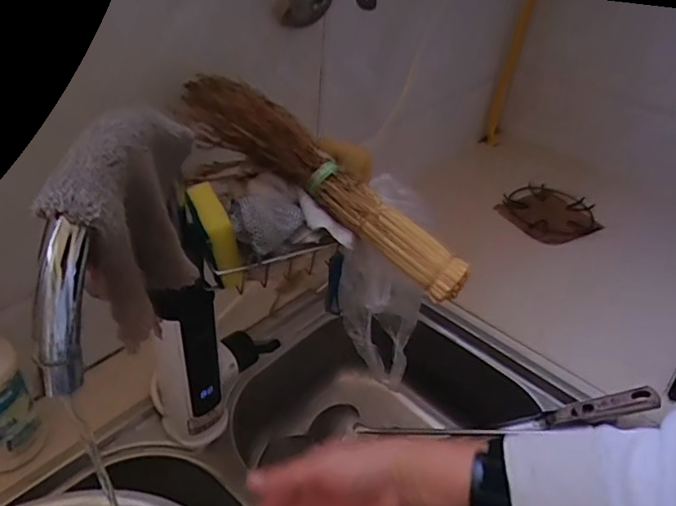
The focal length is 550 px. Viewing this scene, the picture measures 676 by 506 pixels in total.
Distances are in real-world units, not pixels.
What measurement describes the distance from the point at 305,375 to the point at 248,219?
600mm

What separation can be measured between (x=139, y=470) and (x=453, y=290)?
0.440 metres

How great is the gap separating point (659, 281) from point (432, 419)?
0.549 metres

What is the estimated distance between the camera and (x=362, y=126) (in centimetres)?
103.7

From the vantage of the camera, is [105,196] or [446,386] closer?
[105,196]

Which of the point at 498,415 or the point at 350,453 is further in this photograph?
the point at 498,415

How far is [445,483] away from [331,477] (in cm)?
8.0

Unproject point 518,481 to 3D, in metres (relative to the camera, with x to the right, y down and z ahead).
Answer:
(0.117, 0.148, 0.356)

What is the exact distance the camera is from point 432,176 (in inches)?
48.02

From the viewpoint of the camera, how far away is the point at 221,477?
0.572m

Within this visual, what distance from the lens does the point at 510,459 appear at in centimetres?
36.5

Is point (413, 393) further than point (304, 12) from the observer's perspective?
Yes

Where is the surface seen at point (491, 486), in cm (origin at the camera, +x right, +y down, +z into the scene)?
(10.0, 15.3, 36.1)

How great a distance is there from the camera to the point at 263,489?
39.7 cm

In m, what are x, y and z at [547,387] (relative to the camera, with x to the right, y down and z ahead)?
(0.252, 0.161, 0.661)

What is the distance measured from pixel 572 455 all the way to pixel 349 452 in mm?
148

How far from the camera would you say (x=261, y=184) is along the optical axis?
0.476 meters

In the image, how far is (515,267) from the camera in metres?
0.999

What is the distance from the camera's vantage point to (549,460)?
13.92 inches

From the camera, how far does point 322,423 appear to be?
0.715 metres

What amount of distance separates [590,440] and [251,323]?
0.465 meters

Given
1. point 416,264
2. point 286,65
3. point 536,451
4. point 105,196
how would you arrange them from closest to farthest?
point 105,196
point 536,451
point 416,264
point 286,65

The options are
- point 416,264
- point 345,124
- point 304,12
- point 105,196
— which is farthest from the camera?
point 345,124
